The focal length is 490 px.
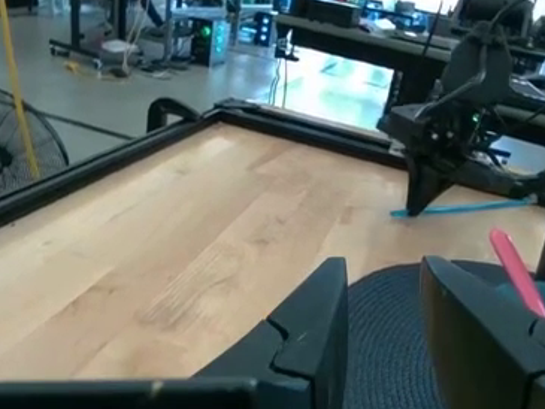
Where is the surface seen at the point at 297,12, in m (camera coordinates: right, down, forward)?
(0.065, -0.476, 1.184)

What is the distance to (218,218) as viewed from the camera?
0.53m

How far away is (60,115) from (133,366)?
10.380 ft

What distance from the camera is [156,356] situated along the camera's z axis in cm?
34.3

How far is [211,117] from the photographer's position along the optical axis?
0.80 m

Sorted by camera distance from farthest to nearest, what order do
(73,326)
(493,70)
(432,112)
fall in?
(432,112)
(493,70)
(73,326)

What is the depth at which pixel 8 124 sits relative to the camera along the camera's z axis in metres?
1.74

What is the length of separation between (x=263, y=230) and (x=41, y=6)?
5.96 m

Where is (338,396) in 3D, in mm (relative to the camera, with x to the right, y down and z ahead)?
(12, 34, 85)

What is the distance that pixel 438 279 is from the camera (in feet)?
0.29

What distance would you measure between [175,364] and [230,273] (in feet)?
0.37

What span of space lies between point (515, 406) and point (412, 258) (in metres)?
0.45

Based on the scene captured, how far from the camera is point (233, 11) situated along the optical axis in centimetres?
479.5

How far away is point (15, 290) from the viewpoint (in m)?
0.39

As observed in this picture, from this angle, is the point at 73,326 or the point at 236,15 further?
the point at 236,15

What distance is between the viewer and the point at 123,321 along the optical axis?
14.50 inches

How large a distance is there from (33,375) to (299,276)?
21.6 cm

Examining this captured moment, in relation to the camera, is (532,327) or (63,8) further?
(63,8)

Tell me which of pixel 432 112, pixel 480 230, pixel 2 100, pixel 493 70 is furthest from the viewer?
pixel 2 100

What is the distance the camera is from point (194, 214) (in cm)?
52.9

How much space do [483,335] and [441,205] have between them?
60.4cm

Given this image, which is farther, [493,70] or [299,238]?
[299,238]

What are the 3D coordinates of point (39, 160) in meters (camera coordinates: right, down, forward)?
(-0.746, -0.145, 1.669)
